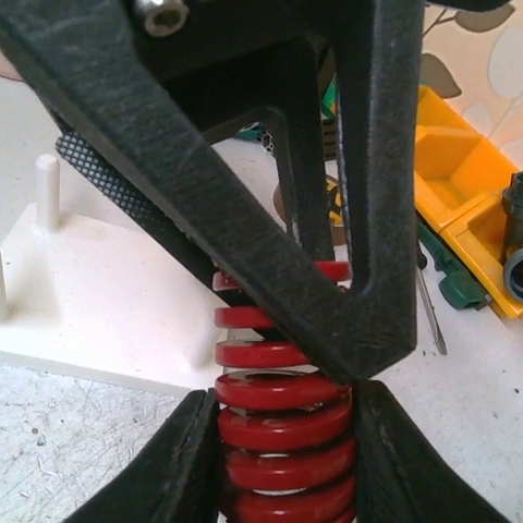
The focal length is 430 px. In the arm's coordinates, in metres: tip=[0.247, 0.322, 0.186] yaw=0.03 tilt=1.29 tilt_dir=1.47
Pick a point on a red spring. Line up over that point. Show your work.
Red spring: pixel (286, 435)
Spot straight below the gripper: (278, 405)
Offset right in the image ~ -0.005 m
Offset up in the image ~ -0.014 m
Image right, in the arm's axes = (cos(yaw), sin(yaw)) = (cos(0.03), sin(0.03)) = (1.000, 0.030)
Image up, in the arm's axes = (-sin(yaw), cos(yaw)) = (-0.030, 1.000)
Move = offset right * image right + offset up * image up = -0.005 * (1.000, 0.030) + (-0.014) * (-0.030, 1.000) = (-0.005, -0.014) m
New position = tip + move = (0.247, 0.322) + (-0.005, -0.014) = (0.242, 0.308) m
Distance to move = sqrt((-0.005)**2 + (-0.014)**2) = 0.015 m
Lined up before moving (within 0.02 m)? 0.015 < 0.02, so yes
